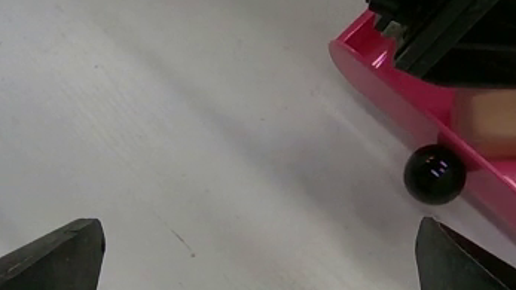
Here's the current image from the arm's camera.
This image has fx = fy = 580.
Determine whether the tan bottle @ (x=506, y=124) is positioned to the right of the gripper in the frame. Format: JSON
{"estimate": true}

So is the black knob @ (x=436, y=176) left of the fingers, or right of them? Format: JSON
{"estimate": "right"}

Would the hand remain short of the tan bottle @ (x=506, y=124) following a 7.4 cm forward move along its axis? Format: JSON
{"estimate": true}

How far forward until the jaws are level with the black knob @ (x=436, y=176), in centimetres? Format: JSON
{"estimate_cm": 10.4}

